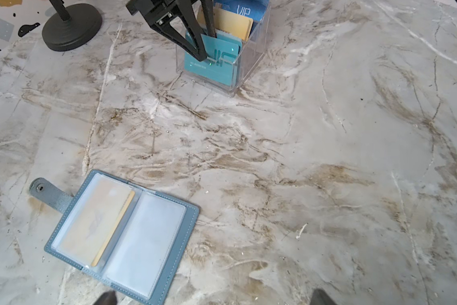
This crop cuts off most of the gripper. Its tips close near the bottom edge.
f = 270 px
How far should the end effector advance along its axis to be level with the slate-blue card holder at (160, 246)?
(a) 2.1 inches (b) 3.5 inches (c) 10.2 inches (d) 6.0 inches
d
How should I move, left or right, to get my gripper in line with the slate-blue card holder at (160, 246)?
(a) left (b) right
a
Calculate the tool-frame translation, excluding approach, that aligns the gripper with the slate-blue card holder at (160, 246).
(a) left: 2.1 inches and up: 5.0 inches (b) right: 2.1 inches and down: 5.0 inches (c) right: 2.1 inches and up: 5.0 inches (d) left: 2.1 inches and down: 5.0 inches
d
